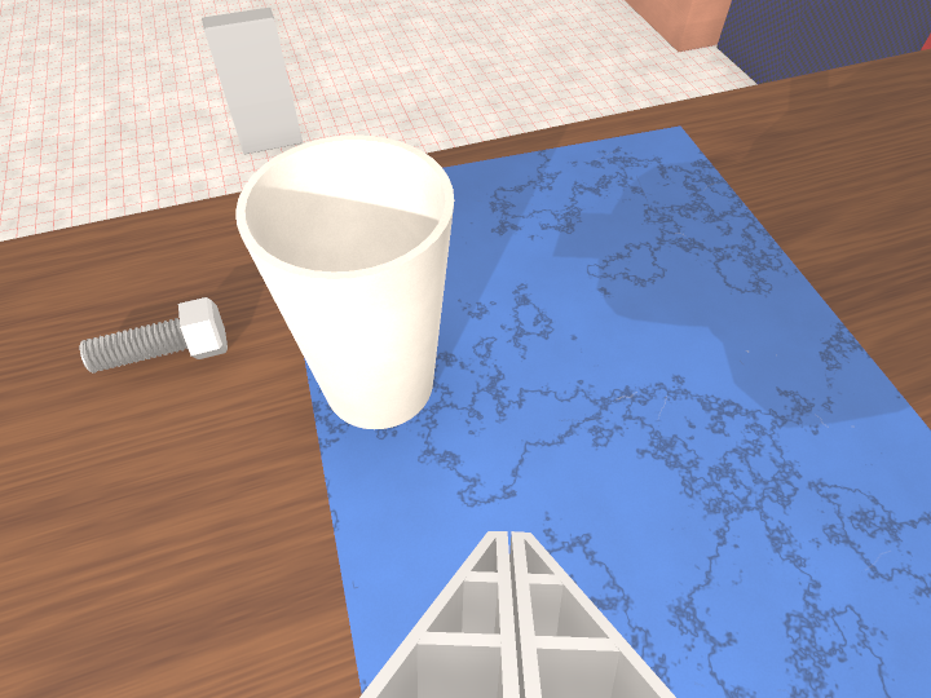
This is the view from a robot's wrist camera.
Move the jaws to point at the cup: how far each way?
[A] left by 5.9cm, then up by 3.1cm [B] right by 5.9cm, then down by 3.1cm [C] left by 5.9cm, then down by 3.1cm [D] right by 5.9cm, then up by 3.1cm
A
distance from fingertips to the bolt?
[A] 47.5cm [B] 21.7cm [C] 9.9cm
B
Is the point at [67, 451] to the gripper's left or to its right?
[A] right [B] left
B
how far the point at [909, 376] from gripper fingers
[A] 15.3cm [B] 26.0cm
B
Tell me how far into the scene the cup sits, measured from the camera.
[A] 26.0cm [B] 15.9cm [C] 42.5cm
A
